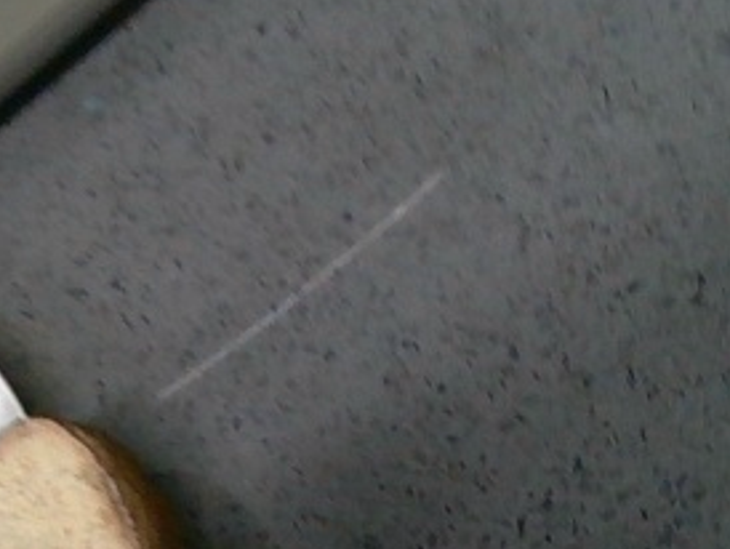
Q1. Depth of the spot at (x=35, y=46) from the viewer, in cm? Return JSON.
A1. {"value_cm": 26.4}

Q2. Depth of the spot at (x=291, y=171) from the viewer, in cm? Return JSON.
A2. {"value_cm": 25.5}

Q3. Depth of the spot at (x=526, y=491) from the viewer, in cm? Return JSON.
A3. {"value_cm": 21.3}

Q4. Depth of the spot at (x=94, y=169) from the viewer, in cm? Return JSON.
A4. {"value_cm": 27.0}

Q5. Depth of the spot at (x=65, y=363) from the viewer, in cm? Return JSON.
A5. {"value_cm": 25.2}

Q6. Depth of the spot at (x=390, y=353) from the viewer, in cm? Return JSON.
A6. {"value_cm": 23.1}

